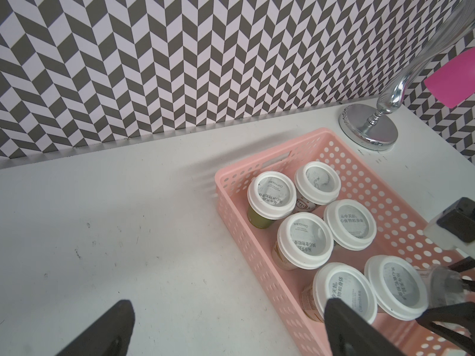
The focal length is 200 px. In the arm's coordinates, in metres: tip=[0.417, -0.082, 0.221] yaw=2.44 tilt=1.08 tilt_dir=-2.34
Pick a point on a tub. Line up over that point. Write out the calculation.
Tub: pixel (304, 205)
Where the gripper would land: (197, 324)
Offset right in the picture ≈ 0.164 m
Offset up in the picture ≈ 0.154 m
Picture right, in the arm's axes = (cos(yaw), sin(yaw)) = (cos(2.44), sin(2.44)) = (-0.764, 0.645)
Picture up, in the arm's axes = (-sin(yaw), cos(yaw)) = (-0.645, -0.764)
Move = offset right × picture right + offset up × picture up = 0.164 × (-0.764, 0.645) + 0.154 × (-0.645, -0.764) = (-0.225, -0.012) m
Goal = tip + move = (0.417, -0.082) + (-0.225, -0.012) = (0.192, -0.094) m
Distance to move = √((-0.225)² + (-0.012)²) = 0.225 m
Lined up before moving (within 0.02 m)? 0.225 ≥ 0.02, so no
